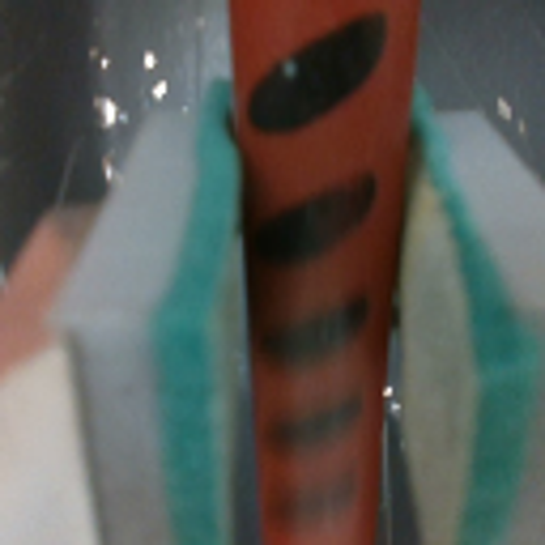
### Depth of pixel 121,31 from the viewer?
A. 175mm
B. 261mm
A.

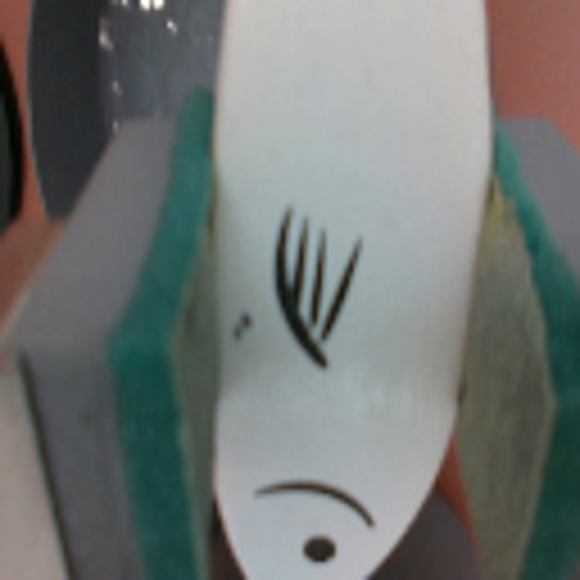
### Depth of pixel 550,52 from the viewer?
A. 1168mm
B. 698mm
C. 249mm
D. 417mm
C.

